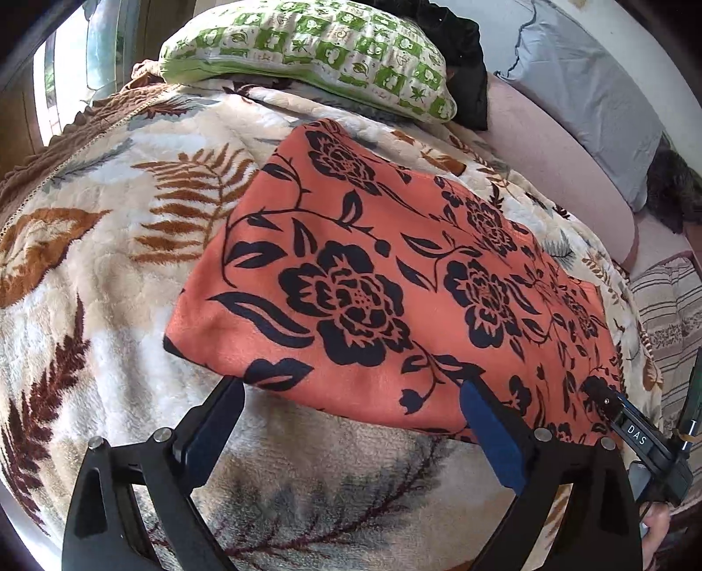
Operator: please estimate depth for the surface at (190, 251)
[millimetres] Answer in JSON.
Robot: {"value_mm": 149}
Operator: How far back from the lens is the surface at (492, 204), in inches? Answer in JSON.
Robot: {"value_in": 13.7}
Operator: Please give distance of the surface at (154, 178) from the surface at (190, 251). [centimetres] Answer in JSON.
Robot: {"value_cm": 10.7}
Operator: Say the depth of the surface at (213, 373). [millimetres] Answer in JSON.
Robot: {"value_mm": 118}
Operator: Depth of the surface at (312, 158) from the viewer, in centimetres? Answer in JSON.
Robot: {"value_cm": 17.3}
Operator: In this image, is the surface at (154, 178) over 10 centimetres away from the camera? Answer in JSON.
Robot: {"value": true}
